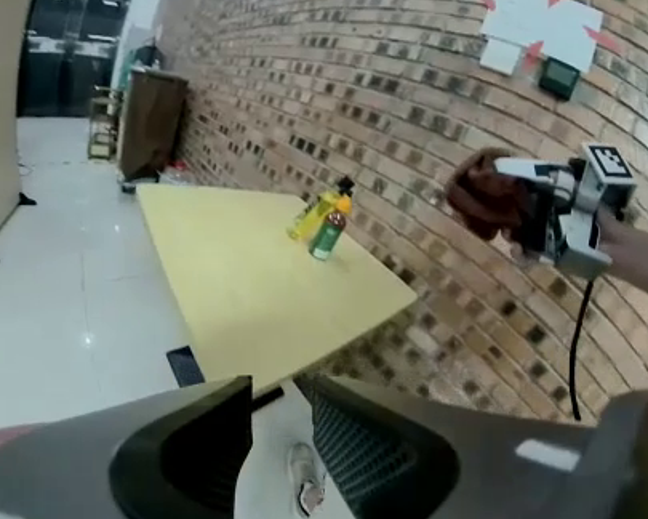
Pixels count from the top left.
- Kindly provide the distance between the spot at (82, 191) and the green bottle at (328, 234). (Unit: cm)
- 230.4cm
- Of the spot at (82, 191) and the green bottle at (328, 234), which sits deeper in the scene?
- the spot at (82, 191)
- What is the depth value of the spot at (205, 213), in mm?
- 533mm
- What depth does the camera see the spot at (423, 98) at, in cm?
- 61.8cm
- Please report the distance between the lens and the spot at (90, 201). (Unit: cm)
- 139.0cm
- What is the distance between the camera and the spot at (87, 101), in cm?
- 238.6cm
